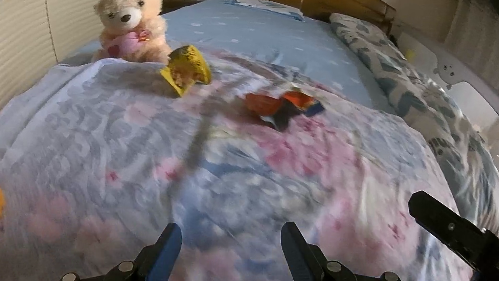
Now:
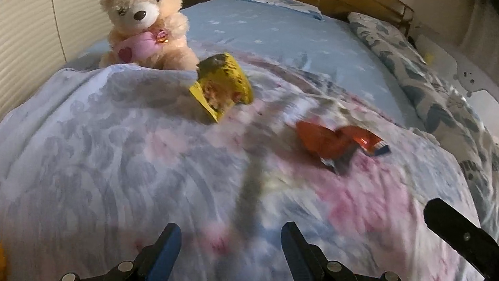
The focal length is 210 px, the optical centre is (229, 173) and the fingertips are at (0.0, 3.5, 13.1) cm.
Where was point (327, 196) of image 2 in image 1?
[266, 145]
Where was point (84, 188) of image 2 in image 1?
[77, 143]
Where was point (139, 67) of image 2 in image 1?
[125, 61]
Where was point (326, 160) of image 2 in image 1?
[265, 118]
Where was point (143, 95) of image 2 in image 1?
[126, 80]
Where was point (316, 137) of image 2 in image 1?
[259, 103]
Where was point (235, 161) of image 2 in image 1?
[191, 120]
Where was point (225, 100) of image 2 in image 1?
[188, 79]
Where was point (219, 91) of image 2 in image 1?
[183, 73]
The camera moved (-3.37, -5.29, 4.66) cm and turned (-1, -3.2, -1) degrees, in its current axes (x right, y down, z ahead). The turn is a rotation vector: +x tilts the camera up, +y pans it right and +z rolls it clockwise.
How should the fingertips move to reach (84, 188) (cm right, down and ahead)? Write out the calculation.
In image 1: (77, 143)
Lens distortion: too large to triangulate
Depth ~ 15.0 cm
Right of the camera ~ -12.6 cm
Down from the camera ~ 1.3 cm
Offset = (right, down, depth) - fingertips = (-12.6, 1.3, 15.0) - (0.0, 3.5, 13.1) = (-12.6, -2.2, 1.9) cm
Is that point where the fingertips would close? no
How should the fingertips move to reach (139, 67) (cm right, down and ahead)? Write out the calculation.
In image 1: (125, 61)
Lens distortion: too large to triangulate
Depth ~ 26.0 cm
Right of the camera ~ -13.2 cm
Down from the camera ~ -15.6 cm
Offset = (right, down, depth) - fingertips = (-13.2, -15.6, 26.0) - (0.0, 3.5, 13.1) = (-13.2, -19.1, 12.9) cm
Is that point where the fingertips would close? no
